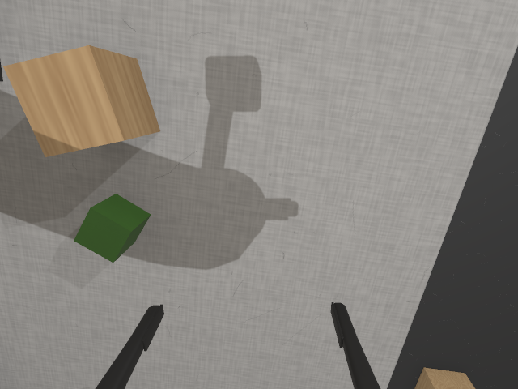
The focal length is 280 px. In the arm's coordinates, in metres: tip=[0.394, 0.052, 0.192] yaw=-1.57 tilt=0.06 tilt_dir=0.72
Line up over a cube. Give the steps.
Cube: pixel (112, 227)
Going straight down, the gripper lands at: (266, 198)
Error right in the image ≈ -0.105 m
Error up in the image ≈ -0.011 m
Image right, in the arm's axes = (cos(yaw), sin(yaw)) = (cos(-1.57), sin(-1.57)) = (0.001, -1.000)
Image up, in the arm's axes = (-sin(yaw), cos(yaw)) = (1.000, 0.001)
Move = error right × image right + error up × image up = -0.105 × (0.001, -1.000) + (-0.011) × (1.000, 0.001) = (-0.011, 0.105) m
New position = tip + move = (0.394, 0.052) + (-0.011, 0.105) = (0.383, 0.157) m
Distance to move = √((-0.011)² + 0.105²) = 0.106 m
Lined up already (within 0.02 m)? 0.106 ≥ 0.02, so no
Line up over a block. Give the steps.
Block: pixel (82, 99)
Going straight down, the gripper lands at: (266, 198)
Error right in the image ≈ -0.094 m
Error up in the image ≈ 0.072 m
Image right, in the arm's axes = (cos(yaw), sin(yaw)) = (cos(-1.57), sin(-1.57)) = (0.001, -1.000)
Image up, in the arm's axes = (-sin(yaw), cos(yaw)) = (1.000, 0.001)
Move = error right × image right + error up × image up = -0.094 × (0.001, -1.000) + 0.072 × (1.000, 0.001) = (0.072, 0.094) m
New position = tip + move = (0.394, 0.052) + (0.072, 0.094) = (0.466, 0.146) m
Distance to move = √(0.072² + 0.094²) = 0.118 m
Lined up already (within 0.02 m)? 0.118 ≥ 0.02, so no
